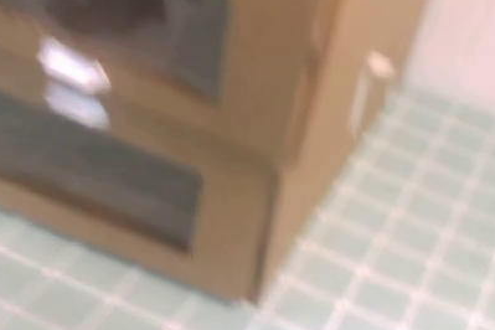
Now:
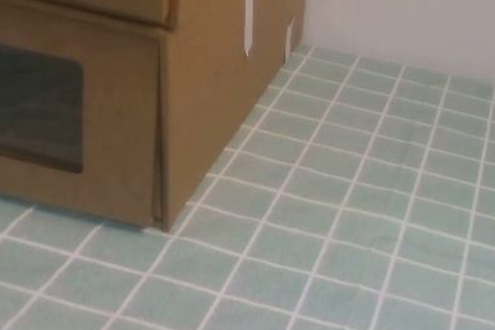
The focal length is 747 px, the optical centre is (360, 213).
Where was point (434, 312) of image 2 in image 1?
out of view
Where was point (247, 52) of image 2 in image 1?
[352, 129]
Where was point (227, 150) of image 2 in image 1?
[317, 210]
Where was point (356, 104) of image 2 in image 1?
[446, 165]
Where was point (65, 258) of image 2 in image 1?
[163, 328]
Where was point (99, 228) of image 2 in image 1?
[198, 297]
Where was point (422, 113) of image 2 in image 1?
out of view
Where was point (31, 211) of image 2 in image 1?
[141, 271]
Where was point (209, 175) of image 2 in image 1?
[297, 240]
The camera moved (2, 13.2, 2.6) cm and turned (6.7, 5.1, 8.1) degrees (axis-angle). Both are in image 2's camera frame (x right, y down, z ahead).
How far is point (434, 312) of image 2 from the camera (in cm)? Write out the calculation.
Same point in image 1: out of view, so can't triangulate
Depth by eye ≈ 47.8 cm
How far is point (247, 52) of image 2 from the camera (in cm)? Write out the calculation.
Same point in image 1: (352, 129)
Lens distortion: small
Without the rotation = (352, 129) rotated by (-6.7, -5.1, -8.1) degrees = (280, 223)
Shift in y = 223 - 52 = 171 px
Pixels from centre = 223 - 213 = 10 px
Depth = (focal length × move down - pixels from centre × move ahead) / shift = (747 × 13.2 - 10 × 2.6) / 171 = (9860.4 - 26) / 171 = 9834.4 / 171 = 57.5 cm
